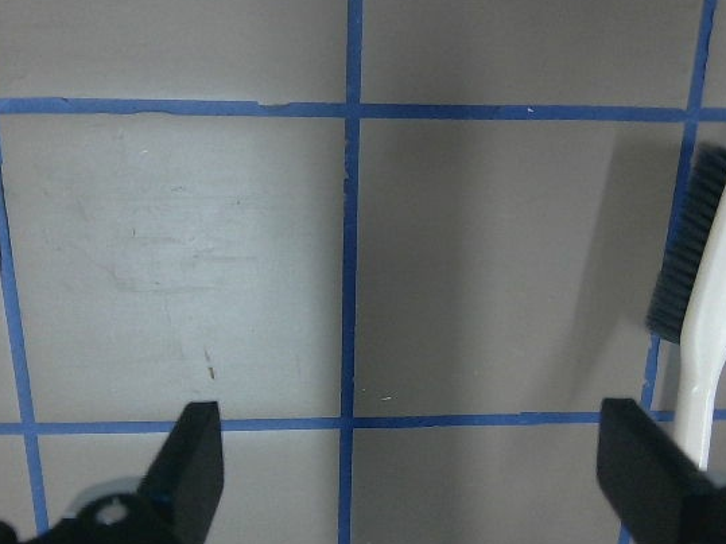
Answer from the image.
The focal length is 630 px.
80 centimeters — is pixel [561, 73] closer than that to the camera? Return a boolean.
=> True
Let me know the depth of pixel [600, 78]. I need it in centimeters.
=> About 42.9 centimeters
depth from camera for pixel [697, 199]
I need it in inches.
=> About 18.1 inches
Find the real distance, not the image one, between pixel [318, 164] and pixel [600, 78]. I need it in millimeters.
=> About 202 millimeters
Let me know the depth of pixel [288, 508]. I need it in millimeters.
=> About 513 millimeters
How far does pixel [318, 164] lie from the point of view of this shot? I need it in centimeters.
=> About 43.4 centimeters
